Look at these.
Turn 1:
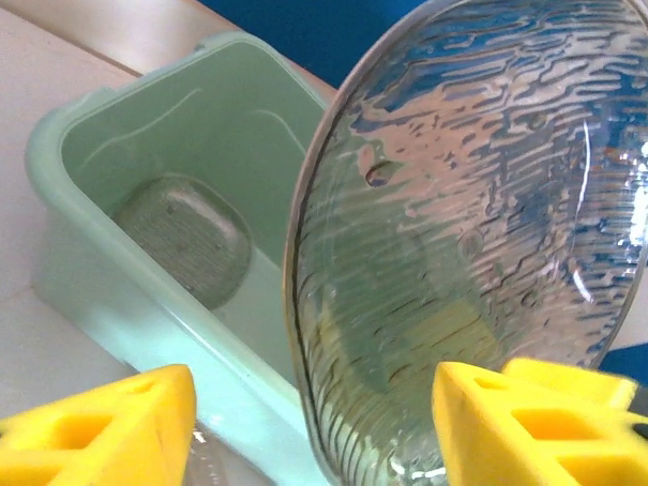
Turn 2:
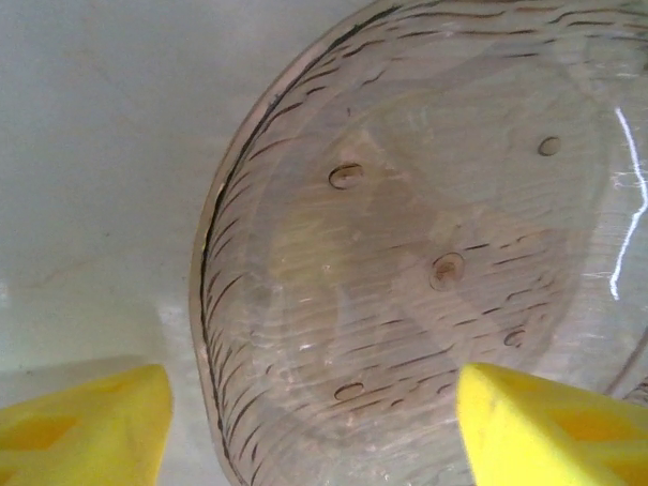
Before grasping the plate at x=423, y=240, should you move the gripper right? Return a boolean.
True
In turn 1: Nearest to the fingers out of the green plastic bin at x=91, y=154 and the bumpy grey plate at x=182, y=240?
My pick is the green plastic bin.
